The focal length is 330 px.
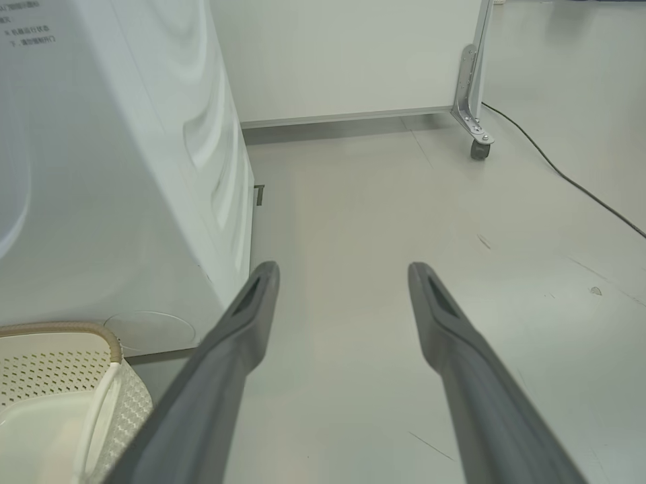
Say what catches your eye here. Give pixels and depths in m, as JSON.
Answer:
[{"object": "washer", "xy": [102, 167], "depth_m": 0.274}]

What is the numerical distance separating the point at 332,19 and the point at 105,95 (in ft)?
2.124

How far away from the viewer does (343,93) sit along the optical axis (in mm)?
847

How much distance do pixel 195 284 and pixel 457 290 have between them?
0.415 metres

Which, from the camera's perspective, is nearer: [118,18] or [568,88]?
[118,18]

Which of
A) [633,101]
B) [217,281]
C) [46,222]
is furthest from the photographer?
[633,101]

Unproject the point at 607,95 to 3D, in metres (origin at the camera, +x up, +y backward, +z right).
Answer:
(0.493, -1.085, 0.956)

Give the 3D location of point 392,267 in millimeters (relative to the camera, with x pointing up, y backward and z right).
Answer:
(-46, -603, 128)

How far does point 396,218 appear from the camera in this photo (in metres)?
0.702

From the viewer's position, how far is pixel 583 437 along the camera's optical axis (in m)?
0.372

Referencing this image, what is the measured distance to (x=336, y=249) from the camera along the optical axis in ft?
2.133

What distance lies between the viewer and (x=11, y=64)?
21.8 cm

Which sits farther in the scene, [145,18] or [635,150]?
[635,150]

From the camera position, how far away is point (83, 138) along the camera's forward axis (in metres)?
0.256

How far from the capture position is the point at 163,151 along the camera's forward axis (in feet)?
1.012

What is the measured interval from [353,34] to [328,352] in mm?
688

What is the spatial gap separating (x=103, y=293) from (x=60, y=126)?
0.650 ft

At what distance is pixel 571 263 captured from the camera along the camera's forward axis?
0.575m
